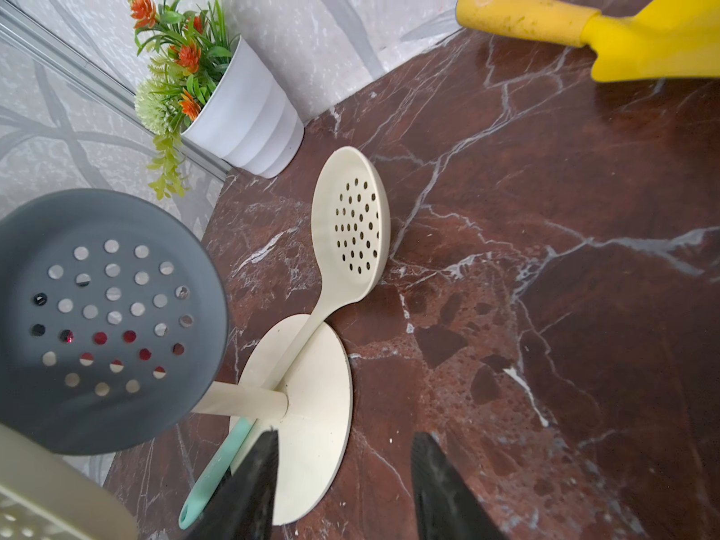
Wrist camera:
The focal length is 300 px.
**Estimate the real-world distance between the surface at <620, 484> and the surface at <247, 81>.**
Roughly 402 millimetres.

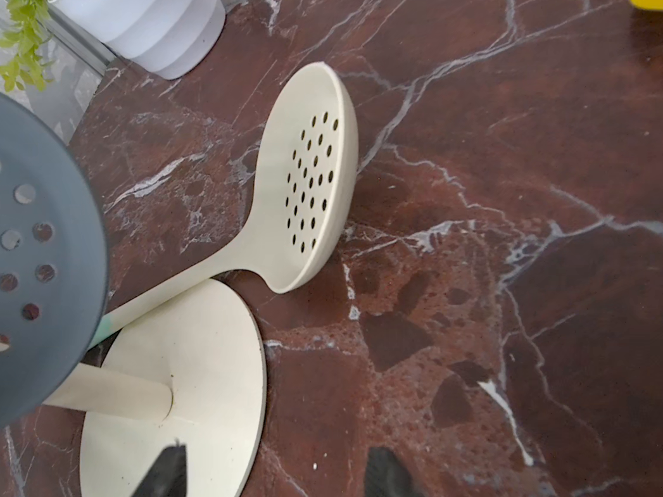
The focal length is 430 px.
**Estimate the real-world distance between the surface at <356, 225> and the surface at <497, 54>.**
Roughly 105 millimetres.

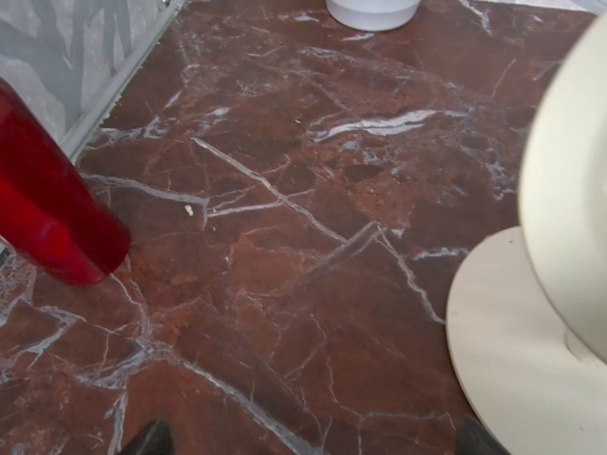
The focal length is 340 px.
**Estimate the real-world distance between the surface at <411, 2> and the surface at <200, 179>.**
Roughly 240 millimetres.

